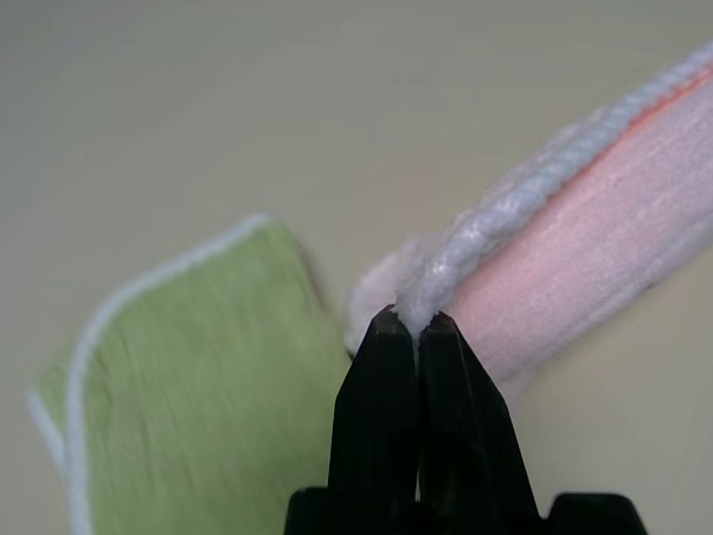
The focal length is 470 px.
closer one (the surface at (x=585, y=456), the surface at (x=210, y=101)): The surface at (x=585, y=456).
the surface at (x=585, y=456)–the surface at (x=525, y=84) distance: 24.4 centimetres.
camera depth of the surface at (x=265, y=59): 43.2 centimetres.
